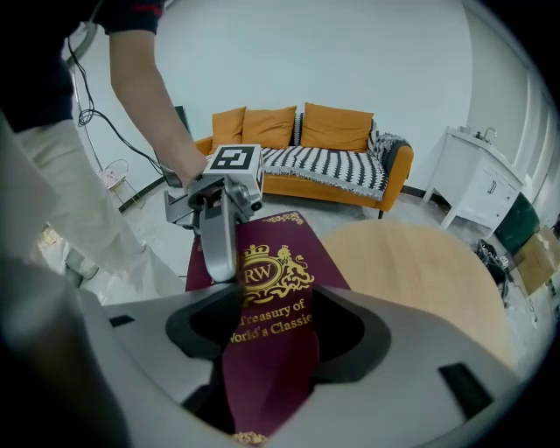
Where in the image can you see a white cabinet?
(481, 188)

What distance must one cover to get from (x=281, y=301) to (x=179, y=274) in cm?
89.2

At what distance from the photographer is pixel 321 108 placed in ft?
2.62

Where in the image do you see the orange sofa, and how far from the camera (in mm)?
(332, 157), 745 mm

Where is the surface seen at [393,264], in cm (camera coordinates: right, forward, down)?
(17.8, 15.9, 6.6)

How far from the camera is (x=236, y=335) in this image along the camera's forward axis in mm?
83

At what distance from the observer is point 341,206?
3.254ft

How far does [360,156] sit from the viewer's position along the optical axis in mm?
725

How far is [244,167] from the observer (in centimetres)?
16.2

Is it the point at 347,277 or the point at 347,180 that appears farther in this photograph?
the point at 347,180

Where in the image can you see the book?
(271, 289)

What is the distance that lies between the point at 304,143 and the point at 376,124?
2.256 ft

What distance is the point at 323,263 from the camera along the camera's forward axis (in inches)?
4.48

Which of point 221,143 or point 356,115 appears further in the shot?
point 221,143

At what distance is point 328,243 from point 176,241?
1.11 meters

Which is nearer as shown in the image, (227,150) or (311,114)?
(227,150)

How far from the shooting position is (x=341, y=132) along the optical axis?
32.15 inches

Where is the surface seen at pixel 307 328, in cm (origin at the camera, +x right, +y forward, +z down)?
(2.4, 8.6, 8.4)

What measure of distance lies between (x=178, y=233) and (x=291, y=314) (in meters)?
1.18

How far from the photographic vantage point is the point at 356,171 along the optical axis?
0.63 m
